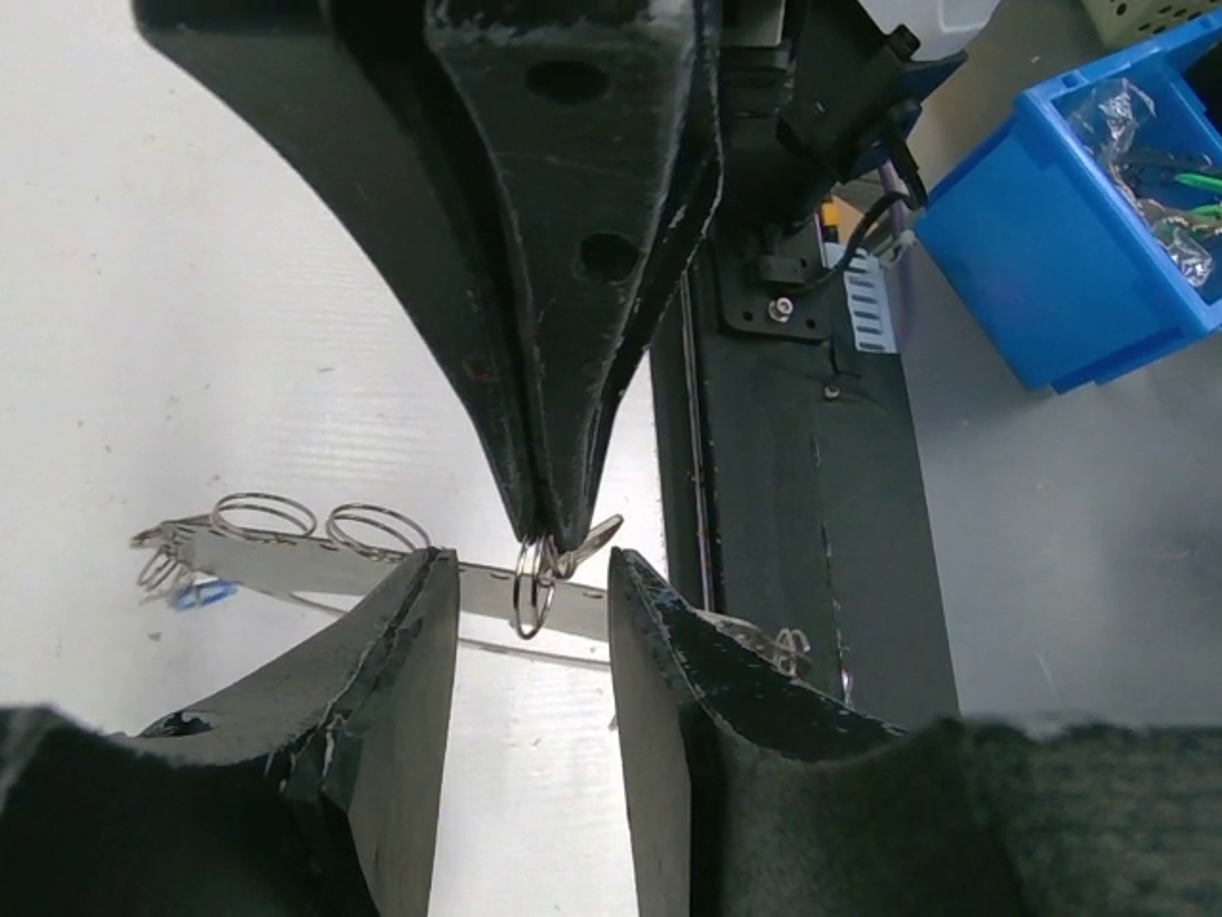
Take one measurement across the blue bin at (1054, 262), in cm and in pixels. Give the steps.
True size ≈ 15.2 cm
Opposite edges: (1055, 79), (1182, 346)
Size in the image = √((1182 − 1055)² + (346 − 79)²) = 296 px
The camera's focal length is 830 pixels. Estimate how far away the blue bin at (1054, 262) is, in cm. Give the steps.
Depth = focal length × true size / size in the image = 830 × 15.2 / 296 = 42.6 cm
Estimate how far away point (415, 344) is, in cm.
41.7
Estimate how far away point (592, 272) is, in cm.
11.0
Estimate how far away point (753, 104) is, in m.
0.132
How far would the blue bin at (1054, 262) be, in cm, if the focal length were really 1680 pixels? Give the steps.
Depth = focal length × true size / size in the image = 1680 × 15.2 / 296 = 86.3 cm
